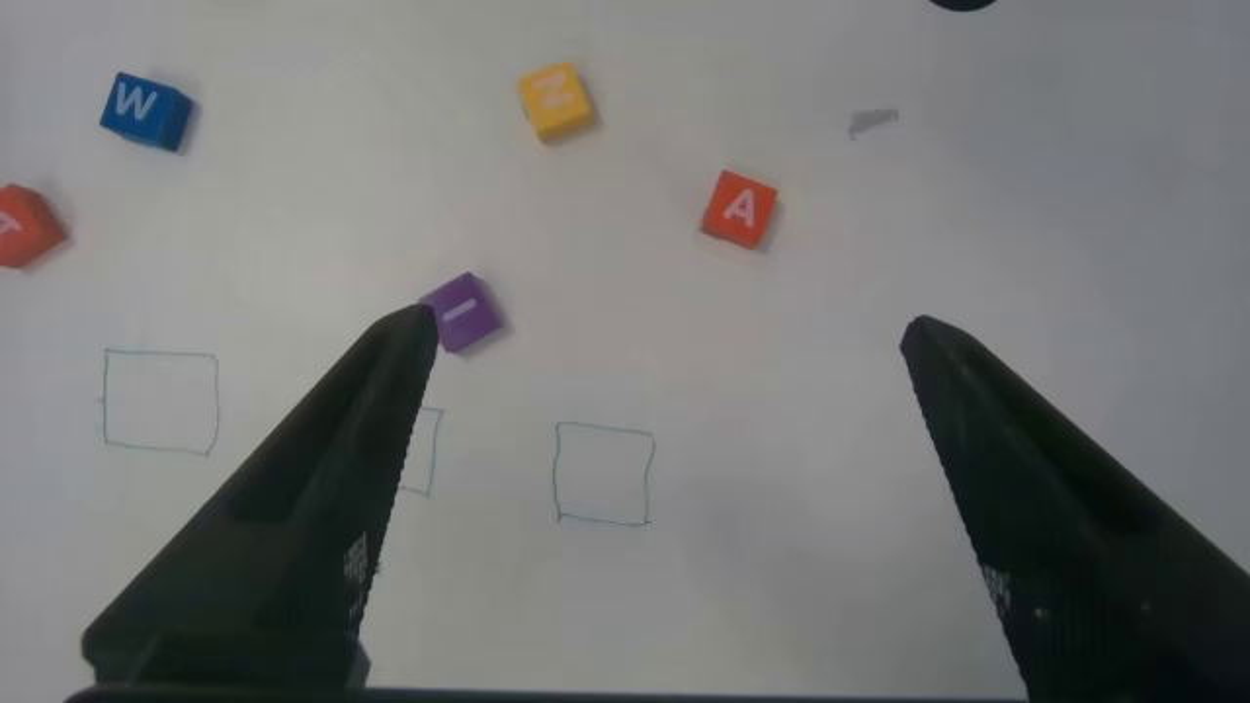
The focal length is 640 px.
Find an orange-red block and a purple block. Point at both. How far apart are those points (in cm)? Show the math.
Orange-red block: pixel (32, 233), depth ≈ 30.9 cm
Purple block: pixel (465, 319), depth ≈ 31.1 cm
Difference across the image ≈ 21.8 cm
Depth difference = 31.1 - 30.9 = 0.2 cm
Straight-line distance = √(difference across the image² + depth difference²) = √(21.8² + 0.2²) = 21.8 cm
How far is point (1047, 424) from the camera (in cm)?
9.1
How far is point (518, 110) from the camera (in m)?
0.333
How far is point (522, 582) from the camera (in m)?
0.320
